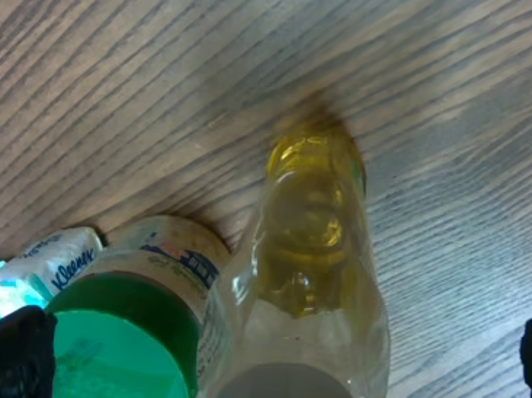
In the wrist camera view, aligning the jaws with the green-lidded jar at (122, 355) takes a move of 0.061 metres to the left and 0.057 metres down.
In this image, the depth of the green-lidded jar at (122, 355) is roughly 0.161 metres.
